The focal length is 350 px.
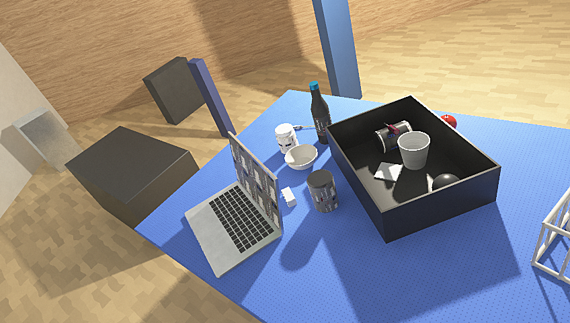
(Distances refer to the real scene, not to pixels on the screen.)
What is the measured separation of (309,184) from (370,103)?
0.562m

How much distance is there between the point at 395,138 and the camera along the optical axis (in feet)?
3.514

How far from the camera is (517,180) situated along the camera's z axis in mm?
907

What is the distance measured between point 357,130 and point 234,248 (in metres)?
0.543

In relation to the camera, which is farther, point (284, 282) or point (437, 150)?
point (437, 150)

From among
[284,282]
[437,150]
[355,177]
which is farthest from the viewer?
[437,150]

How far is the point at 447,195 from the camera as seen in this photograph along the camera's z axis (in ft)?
2.689

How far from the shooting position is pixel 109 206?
2.321 meters

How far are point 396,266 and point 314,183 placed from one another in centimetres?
29.2

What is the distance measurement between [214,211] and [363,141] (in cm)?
54.5

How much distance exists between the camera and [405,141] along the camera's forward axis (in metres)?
1.041

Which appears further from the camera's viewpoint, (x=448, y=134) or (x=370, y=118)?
(x=370, y=118)

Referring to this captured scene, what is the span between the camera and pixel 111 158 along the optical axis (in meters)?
2.244

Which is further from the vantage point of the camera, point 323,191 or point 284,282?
point 323,191

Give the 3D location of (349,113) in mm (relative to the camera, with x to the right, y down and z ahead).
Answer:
(248, -186, 1345)

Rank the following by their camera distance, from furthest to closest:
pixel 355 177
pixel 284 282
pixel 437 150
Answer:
pixel 437 150 → pixel 355 177 → pixel 284 282

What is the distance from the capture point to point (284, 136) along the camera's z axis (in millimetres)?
1198

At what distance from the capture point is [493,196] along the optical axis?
86.5 cm

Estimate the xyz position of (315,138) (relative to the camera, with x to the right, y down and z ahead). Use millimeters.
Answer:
(113, -86, 1283)

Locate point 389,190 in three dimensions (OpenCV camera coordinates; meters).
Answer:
(0.300, 0.082, 0.997)

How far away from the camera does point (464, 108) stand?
2375 mm

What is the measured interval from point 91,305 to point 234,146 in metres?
1.555

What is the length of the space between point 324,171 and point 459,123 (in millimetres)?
507
